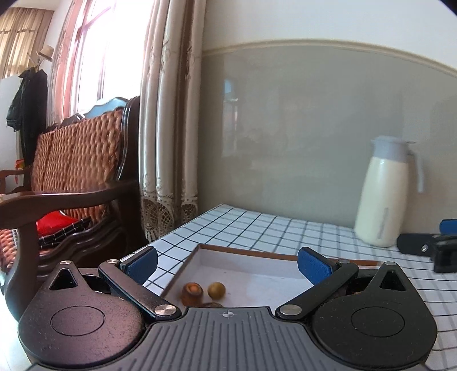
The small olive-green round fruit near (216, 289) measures 2.6 cm across.
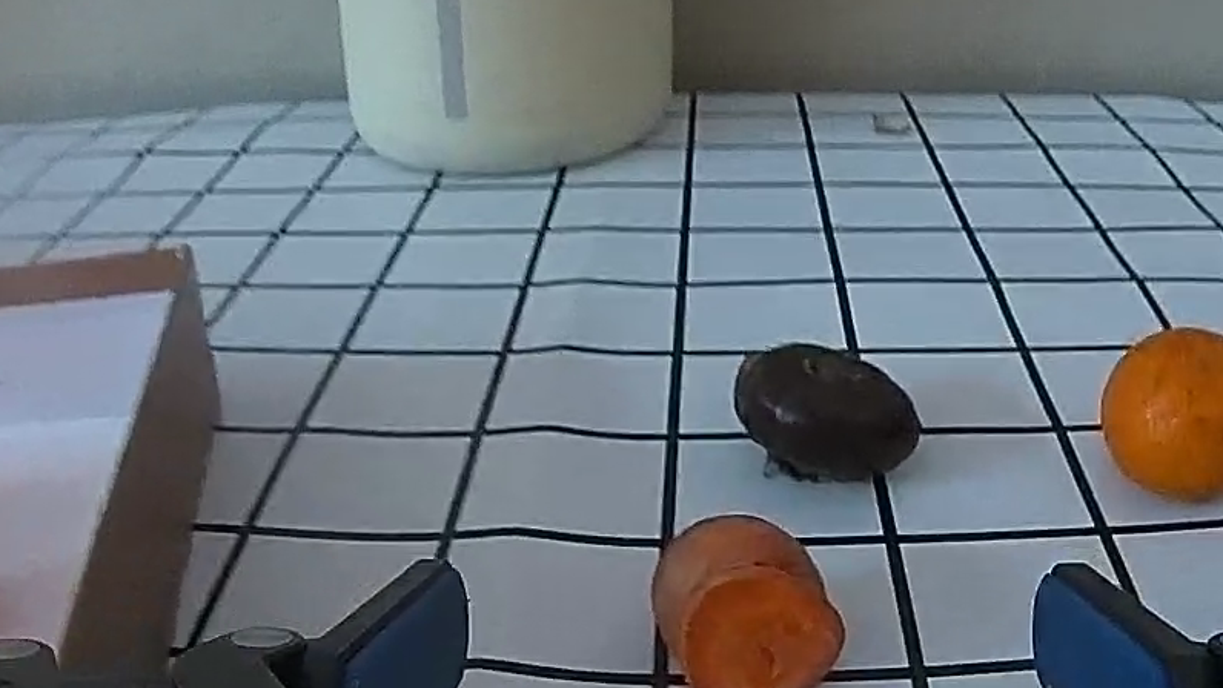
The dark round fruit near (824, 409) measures 4.1 cm across.
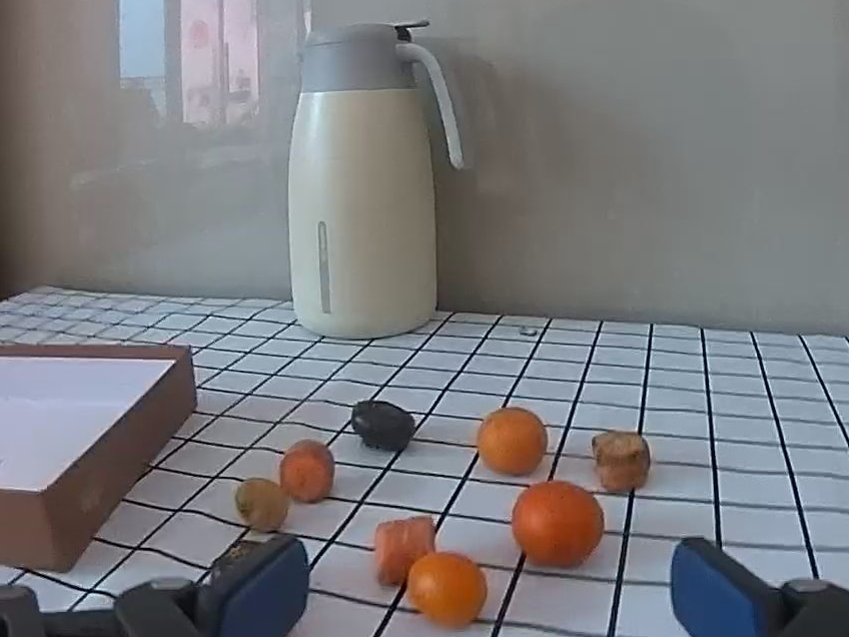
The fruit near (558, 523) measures 4.2 cm across.
